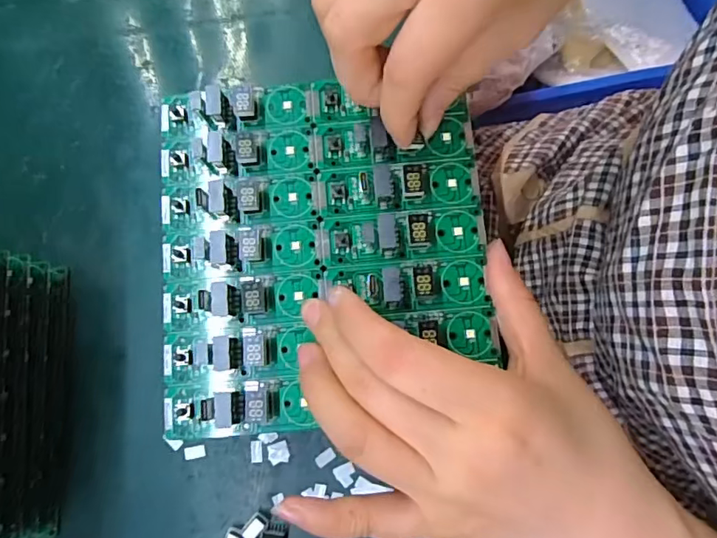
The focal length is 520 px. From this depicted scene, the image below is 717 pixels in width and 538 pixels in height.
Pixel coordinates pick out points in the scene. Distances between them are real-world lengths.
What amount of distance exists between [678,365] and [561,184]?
8.57 inches

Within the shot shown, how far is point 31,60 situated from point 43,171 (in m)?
0.077

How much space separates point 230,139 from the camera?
0.765 feet

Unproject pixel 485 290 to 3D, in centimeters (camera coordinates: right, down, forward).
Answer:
(5.2, 0.9, 21.6)

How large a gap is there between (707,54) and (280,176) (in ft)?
0.597

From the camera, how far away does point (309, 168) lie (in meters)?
0.229

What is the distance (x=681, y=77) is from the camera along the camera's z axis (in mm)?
223

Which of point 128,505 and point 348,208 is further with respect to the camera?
point 128,505

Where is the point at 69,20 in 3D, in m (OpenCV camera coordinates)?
(-0.187, -0.161, 0.340)

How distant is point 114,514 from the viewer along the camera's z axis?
29.0cm

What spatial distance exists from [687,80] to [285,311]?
0.634ft

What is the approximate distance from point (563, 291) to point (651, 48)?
0.767 meters

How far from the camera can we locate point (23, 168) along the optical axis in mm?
322

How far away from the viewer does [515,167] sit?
1.338 feet

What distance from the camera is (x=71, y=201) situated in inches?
12.55

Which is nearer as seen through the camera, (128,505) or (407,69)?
(407,69)

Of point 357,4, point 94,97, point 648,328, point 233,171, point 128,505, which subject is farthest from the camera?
point 94,97

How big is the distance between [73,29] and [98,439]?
0.258m

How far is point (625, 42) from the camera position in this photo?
2.962ft

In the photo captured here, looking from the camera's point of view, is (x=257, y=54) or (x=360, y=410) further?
(x=257, y=54)

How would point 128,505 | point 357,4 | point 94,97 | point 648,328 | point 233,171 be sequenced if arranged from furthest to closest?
1. point 94,97
2. point 128,505
3. point 233,171
4. point 648,328
5. point 357,4

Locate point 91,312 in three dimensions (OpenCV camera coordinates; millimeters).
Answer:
(-158, 26, 310)

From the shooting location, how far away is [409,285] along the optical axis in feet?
0.717
